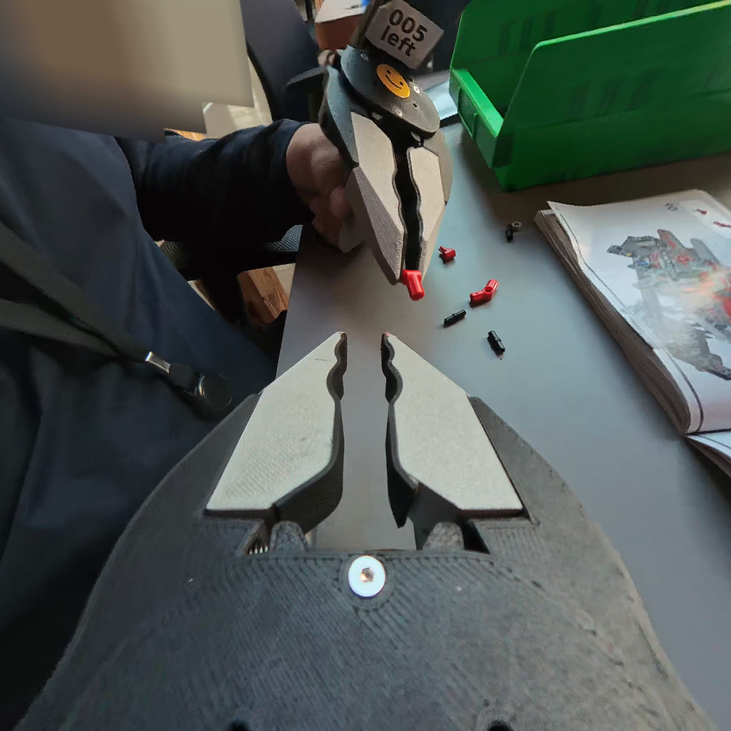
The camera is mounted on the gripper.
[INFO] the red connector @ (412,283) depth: 156 mm
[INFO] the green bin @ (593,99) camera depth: 228 mm
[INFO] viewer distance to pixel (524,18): 327 mm
